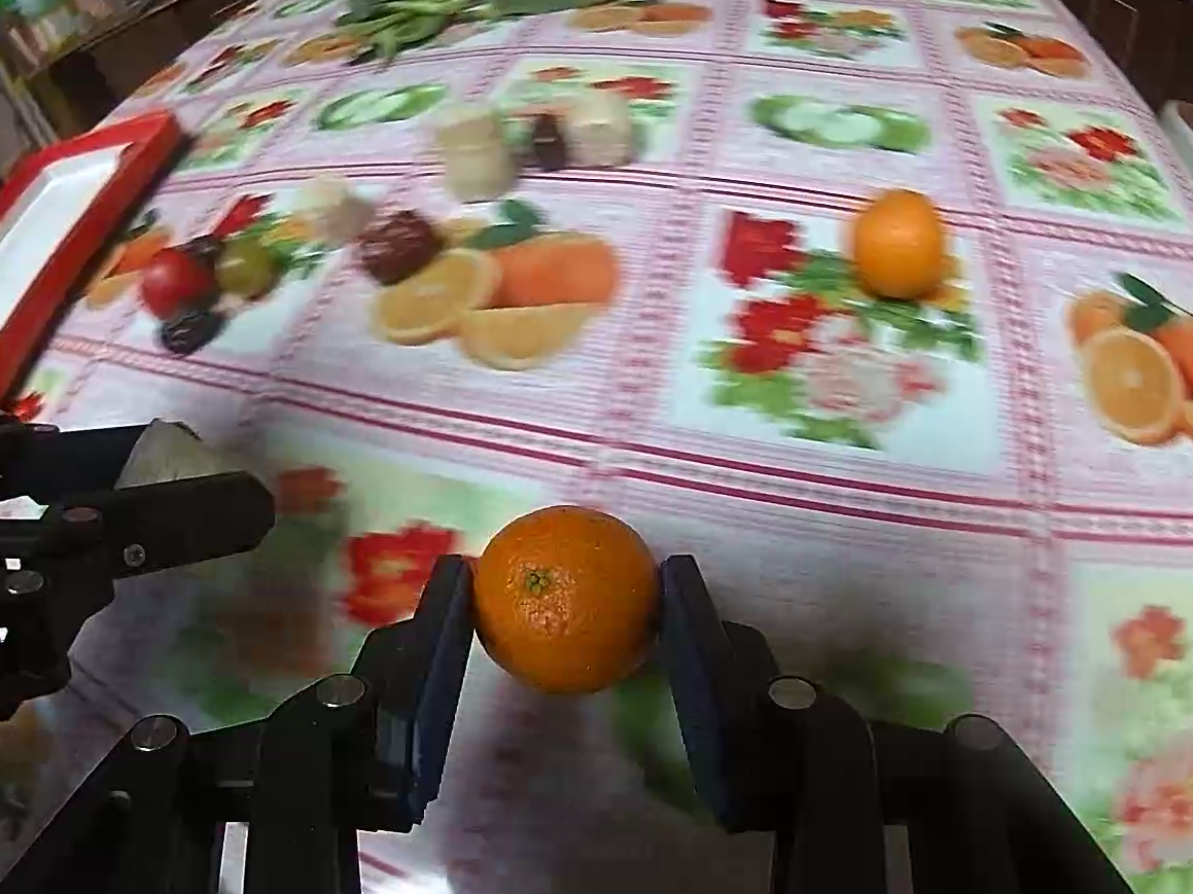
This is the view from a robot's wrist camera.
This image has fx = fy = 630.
1. If the photo were rotated 180 degrees, would the green fruit near (x=244, y=269) be to the right or left of the orange near (x=564, y=588)?
Right
2. Which way should a wrist camera swing, right or left, to re-center its view from the orange near (x=564, y=588) to the green fruit near (x=244, y=269)?
Left
3. If a torch held at the camera lights two identical objects, which ends up lit more weakly, the orange near (x=564, y=588) or the green fruit near (x=244, y=269)?
The green fruit
